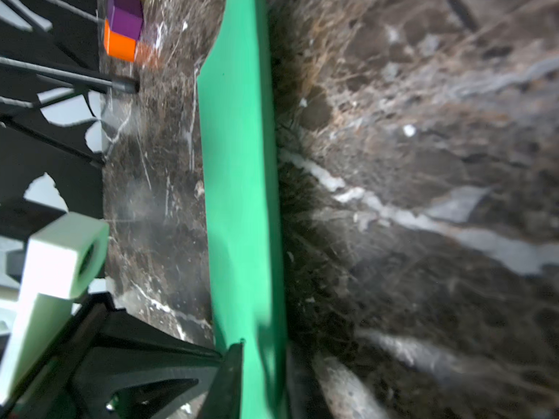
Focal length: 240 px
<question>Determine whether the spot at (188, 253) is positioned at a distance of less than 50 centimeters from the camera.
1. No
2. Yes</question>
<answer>2</answer>
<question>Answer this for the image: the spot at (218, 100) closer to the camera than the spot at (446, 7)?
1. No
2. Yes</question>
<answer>1</answer>
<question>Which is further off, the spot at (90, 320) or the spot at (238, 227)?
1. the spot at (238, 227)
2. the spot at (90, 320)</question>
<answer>2</answer>
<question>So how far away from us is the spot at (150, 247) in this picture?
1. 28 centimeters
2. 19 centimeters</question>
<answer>1</answer>
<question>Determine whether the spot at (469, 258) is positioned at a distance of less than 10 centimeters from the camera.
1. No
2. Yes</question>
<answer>2</answer>
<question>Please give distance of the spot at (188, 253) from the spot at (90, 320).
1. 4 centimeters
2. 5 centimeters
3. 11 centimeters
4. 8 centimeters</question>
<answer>4</answer>
